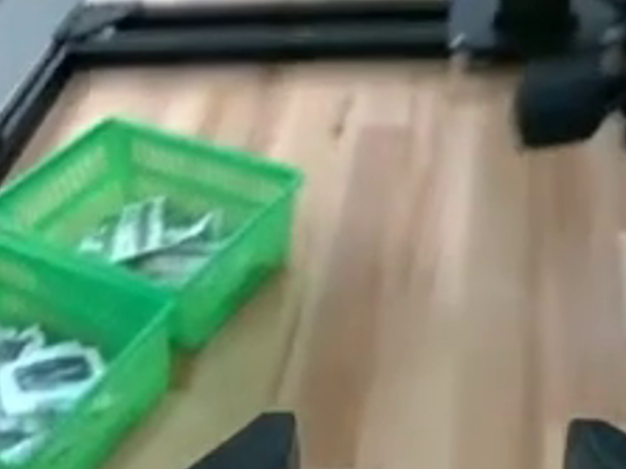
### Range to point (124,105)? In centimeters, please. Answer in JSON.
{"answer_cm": 71.7}

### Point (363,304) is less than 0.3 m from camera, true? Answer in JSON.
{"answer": false}

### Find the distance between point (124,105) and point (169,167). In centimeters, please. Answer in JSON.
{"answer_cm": 16.2}

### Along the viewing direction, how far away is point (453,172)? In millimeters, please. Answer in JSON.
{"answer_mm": 593}

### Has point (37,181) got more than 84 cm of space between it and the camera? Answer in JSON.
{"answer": false}

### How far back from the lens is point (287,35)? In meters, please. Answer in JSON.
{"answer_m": 0.746}

